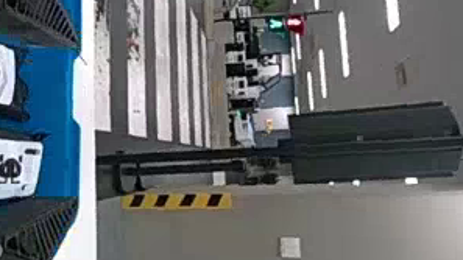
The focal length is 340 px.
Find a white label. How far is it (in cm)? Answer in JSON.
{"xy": [8, 164], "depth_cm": 32.5}
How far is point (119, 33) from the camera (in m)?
2.583
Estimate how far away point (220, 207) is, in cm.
231.7
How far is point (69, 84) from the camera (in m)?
0.402
